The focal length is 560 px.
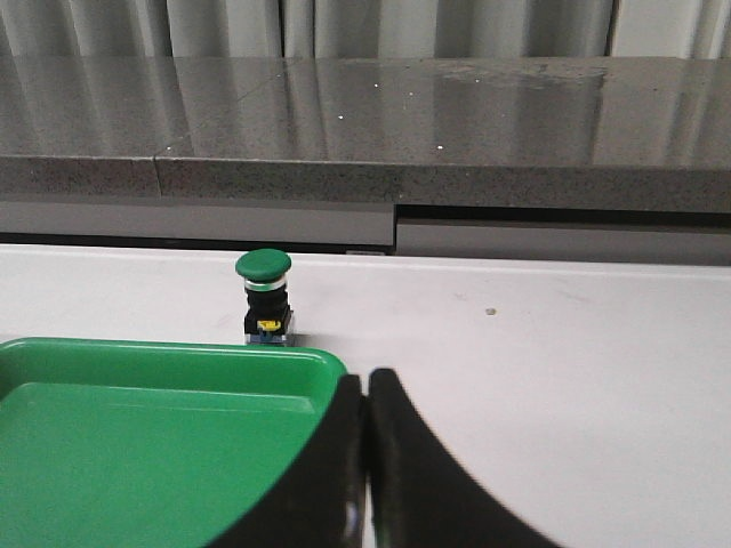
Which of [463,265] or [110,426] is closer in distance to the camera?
[110,426]

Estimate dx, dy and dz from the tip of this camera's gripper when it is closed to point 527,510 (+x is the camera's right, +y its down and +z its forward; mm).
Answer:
(84, 99, 181)

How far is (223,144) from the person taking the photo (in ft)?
1.83

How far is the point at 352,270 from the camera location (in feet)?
1.74

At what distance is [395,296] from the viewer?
48.7 cm

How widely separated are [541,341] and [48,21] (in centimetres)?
125.3

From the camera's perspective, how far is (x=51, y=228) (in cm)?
58.9

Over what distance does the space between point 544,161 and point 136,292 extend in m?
0.38

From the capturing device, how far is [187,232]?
22.69 inches

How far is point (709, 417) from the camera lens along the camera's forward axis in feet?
1.17

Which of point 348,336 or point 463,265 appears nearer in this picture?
point 348,336

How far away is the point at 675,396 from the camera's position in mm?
373

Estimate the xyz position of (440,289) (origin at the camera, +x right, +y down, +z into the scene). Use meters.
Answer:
(0.069, 0.025, 0.497)

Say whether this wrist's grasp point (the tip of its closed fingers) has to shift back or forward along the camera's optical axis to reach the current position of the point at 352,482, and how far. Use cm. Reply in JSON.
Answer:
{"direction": "back", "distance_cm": 4.2}

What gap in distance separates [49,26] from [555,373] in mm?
1281

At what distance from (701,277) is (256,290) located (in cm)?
39.5

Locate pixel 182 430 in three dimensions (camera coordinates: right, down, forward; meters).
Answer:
(-0.111, 0.106, 0.351)

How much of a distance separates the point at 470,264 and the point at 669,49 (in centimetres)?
75.5

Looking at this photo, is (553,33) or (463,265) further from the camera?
(553,33)

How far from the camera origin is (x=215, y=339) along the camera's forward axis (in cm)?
43.7

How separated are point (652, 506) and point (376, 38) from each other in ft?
3.42

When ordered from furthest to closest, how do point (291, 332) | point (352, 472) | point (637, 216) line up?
point (637, 216), point (291, 332), point (352, 472)

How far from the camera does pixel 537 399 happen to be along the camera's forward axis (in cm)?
37.3

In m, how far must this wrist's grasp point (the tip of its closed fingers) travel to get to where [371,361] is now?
0.30

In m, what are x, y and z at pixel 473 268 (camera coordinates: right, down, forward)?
(0.104, 0.008, 0.526)

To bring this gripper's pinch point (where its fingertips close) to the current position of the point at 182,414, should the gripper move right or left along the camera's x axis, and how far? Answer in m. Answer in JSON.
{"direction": "left", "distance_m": 0.118}

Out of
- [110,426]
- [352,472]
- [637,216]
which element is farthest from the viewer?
[637,216]
